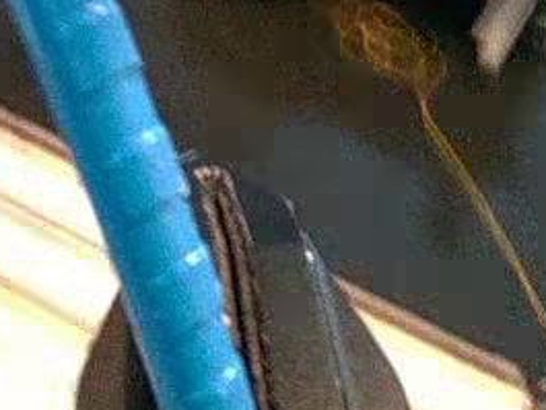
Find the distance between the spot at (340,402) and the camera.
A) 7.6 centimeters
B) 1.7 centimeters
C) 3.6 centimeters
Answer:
A
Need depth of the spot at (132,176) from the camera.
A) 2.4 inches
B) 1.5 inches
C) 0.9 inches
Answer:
A
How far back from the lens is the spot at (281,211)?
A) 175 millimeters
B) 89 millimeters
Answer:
B
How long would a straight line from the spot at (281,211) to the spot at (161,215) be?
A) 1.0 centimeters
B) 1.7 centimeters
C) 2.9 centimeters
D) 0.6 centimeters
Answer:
C
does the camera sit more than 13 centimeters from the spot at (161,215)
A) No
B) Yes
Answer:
A
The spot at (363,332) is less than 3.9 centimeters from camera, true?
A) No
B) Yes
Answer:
A
